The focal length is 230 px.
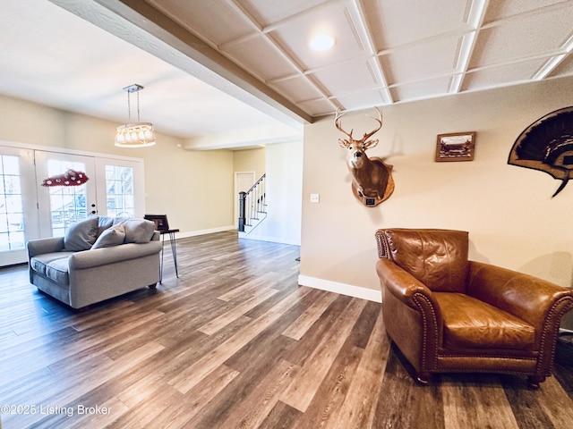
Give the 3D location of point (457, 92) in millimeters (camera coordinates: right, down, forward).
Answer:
(1779, -1268, 2410)

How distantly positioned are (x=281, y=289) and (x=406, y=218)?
1.85m

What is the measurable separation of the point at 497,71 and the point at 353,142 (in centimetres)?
130

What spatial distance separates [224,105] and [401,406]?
4247mm

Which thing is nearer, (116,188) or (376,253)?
(376,253)

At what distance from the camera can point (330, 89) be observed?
2.43 meters

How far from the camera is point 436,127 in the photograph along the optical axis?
2.53m

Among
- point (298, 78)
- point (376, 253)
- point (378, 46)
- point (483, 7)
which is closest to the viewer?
point (483, 7)

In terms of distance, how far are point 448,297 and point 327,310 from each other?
122 cm

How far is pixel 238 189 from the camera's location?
832cm

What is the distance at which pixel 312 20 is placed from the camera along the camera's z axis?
1469mm

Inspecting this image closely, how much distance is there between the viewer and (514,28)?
4.92ft

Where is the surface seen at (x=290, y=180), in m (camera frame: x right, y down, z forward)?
(0.11, -0.90, 6.07)

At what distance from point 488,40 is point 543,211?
1.67 metres

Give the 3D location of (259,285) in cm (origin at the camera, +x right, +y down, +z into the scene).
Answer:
(-39, 102, 334)

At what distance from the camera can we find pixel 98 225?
10.7ft

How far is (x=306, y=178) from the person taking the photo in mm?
3299

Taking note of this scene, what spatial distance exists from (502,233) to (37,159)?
6.84 metres

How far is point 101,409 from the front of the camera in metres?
1.38

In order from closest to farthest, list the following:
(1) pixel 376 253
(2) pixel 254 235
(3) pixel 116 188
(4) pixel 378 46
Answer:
1. (4) pixel 378 46
2. (1) pixel 376 253
3. (3) pixel 116 188
4. (2) pixel 254 235

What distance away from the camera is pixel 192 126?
5219 millimetres

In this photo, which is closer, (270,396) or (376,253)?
(270,396)
